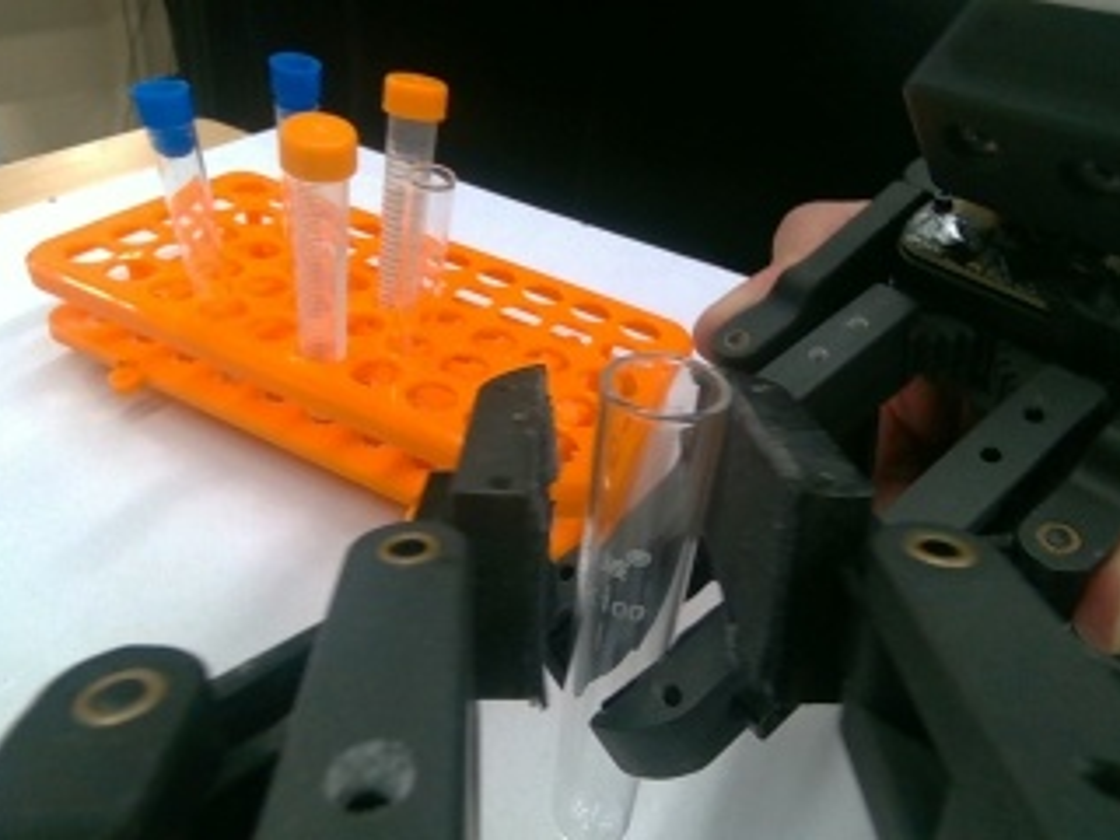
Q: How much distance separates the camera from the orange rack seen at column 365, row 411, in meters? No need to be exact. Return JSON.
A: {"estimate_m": 0.25}
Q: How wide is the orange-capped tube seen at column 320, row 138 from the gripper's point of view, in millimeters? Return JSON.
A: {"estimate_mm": 17}
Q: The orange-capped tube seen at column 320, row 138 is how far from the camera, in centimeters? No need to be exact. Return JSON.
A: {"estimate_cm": 21}
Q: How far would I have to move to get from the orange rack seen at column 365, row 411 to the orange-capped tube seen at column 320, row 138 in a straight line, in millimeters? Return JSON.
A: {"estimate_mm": 86}
